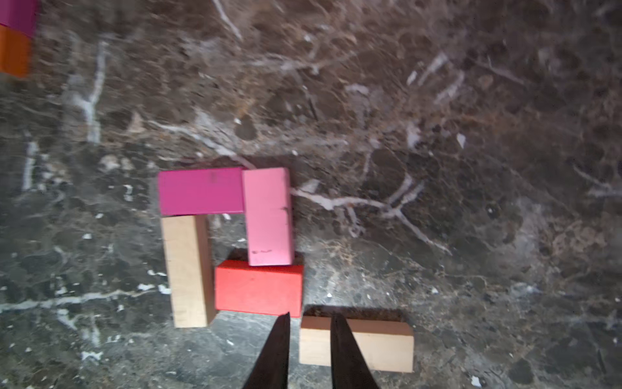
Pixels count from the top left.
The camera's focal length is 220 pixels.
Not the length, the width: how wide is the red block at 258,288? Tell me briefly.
The red block at 258,288: about 1.2 inches.
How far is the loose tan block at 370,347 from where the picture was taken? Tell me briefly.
The depth is 5.7 inches.
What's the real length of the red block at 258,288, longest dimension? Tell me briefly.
Best guess, 2.4 inches.
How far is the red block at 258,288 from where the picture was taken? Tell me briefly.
Roughly 5.9 inches from the viewpoint.
